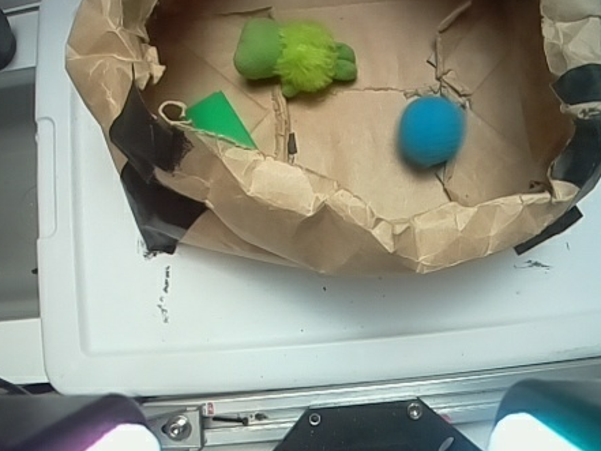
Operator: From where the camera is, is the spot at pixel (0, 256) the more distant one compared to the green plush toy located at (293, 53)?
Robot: yes
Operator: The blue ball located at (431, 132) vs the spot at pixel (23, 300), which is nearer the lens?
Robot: the blue ball located at (431, 132)
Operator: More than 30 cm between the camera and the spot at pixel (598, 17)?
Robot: no
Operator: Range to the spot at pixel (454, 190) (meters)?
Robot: 0.289 m
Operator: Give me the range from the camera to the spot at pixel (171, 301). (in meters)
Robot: 0.292 m
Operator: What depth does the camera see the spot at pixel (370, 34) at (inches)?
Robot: 12.3 in
